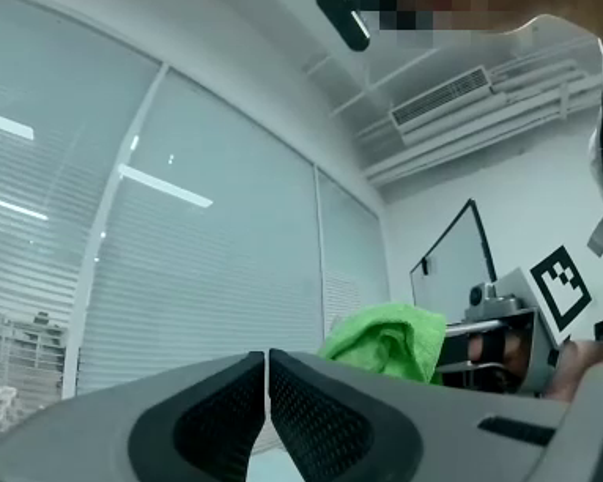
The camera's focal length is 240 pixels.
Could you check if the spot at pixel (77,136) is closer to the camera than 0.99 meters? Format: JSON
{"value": true}
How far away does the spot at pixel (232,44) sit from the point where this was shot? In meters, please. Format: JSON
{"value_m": 1.235}
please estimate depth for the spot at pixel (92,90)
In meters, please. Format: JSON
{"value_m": 0.545}
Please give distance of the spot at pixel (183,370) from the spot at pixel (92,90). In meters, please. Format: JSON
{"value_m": 0.998}
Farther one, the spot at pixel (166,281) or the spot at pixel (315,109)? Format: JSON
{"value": "spot at pixel (315,109)"}
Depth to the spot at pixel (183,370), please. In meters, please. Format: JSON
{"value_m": 0.088}
